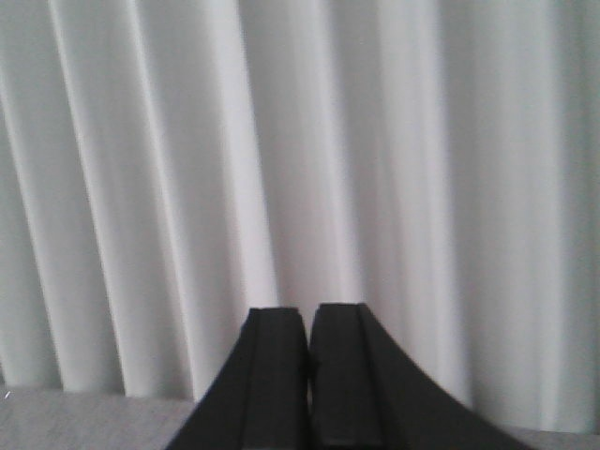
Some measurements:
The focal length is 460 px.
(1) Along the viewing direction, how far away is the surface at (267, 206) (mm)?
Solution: around 667 mm
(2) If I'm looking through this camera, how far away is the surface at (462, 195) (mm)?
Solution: around 593 mm
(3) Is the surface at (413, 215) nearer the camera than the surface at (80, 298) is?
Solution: yes
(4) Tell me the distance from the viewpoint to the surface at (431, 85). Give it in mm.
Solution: around 566 mm
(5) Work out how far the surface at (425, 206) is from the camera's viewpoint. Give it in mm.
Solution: around 620 mm
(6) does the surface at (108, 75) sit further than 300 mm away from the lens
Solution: yes
